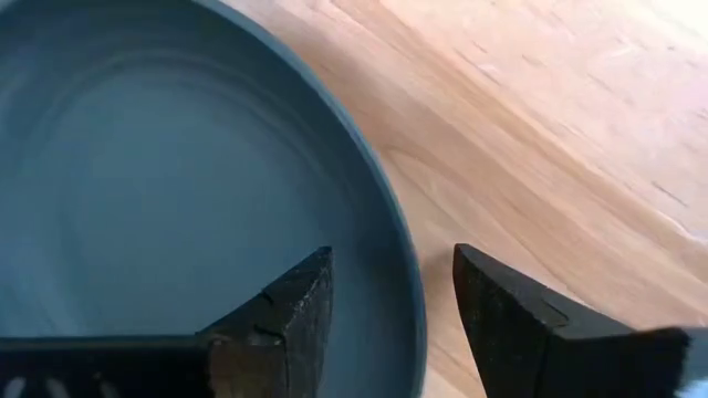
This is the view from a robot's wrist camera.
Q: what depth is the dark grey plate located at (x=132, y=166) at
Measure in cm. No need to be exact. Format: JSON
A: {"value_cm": 13}
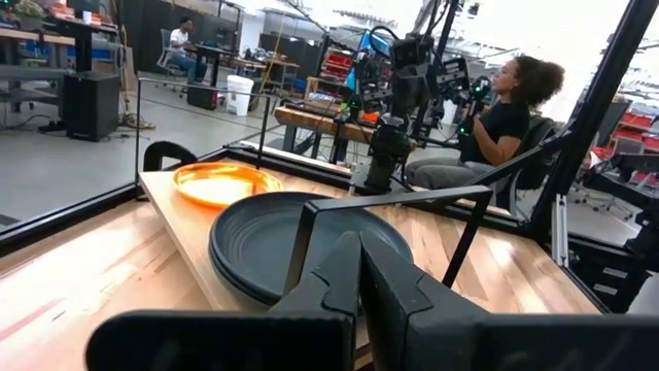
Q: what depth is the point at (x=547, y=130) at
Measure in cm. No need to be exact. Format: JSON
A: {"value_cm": 226}
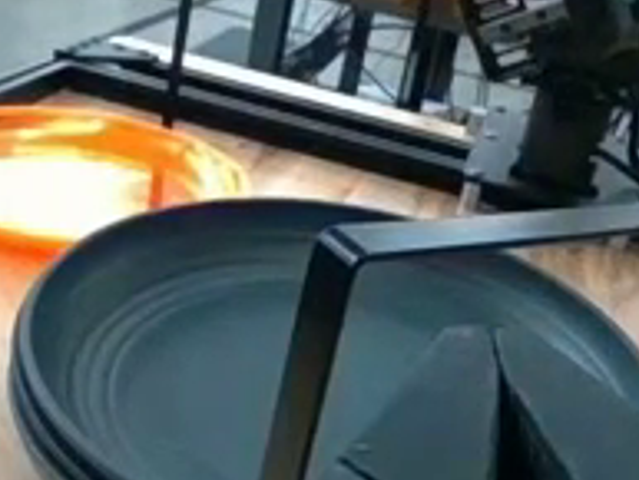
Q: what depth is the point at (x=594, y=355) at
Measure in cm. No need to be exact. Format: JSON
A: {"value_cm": 37}
